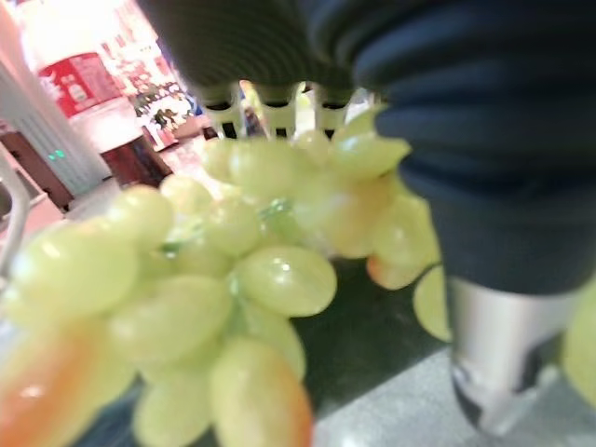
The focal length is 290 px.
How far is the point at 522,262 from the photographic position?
0.162 ft

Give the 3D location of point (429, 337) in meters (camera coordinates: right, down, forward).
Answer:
(0.041, 0.033, 0.096)

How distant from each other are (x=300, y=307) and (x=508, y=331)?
4.3 cm

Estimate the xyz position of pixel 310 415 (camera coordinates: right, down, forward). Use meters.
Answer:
(0.001, 0.039, 0.065)

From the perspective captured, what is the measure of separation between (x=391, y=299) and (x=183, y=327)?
0.224 ft

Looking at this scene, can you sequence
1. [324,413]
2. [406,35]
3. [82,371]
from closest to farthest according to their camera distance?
1. [406,35]
2. [82,371]
3. [324,413]

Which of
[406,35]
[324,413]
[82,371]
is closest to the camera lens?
[406,35]

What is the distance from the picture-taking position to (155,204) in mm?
75

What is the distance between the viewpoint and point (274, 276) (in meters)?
0.072

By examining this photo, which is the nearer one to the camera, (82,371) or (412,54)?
(412,54)

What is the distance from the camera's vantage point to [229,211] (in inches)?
3.12

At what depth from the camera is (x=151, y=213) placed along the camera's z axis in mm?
73

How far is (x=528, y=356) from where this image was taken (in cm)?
5.9

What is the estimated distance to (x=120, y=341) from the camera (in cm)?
7.3

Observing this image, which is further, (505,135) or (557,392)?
(557,392)

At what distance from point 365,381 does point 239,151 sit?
0.263ft

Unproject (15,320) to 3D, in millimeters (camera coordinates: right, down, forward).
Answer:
(-59, 17, 59)

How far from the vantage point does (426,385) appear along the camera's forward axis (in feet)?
0.290

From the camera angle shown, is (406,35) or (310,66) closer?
(406,35)

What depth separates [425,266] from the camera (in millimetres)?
80

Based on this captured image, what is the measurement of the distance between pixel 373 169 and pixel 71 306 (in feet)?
0.235

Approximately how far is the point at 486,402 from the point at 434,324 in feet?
0.072
